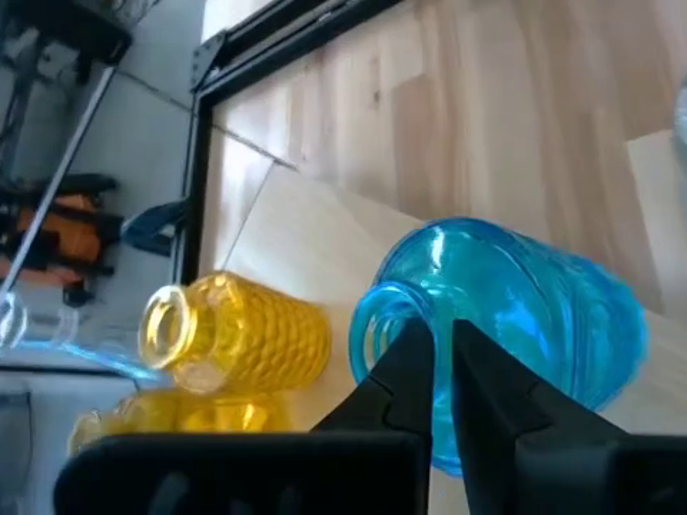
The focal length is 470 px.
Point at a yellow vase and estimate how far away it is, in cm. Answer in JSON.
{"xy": [235, 336], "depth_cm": 24.1}
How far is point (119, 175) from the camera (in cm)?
250.5
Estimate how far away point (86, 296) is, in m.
2.295
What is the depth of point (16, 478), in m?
2.267
